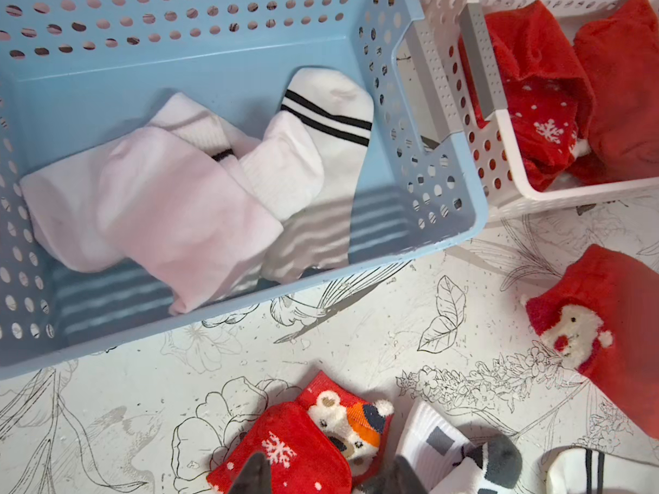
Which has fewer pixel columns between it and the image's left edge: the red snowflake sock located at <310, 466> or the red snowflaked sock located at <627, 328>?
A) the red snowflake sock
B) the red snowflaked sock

A) the red snowflake sock

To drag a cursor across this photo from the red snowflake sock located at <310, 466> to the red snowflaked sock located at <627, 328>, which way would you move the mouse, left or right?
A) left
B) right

B) right

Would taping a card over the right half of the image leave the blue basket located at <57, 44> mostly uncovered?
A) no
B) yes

B) yes

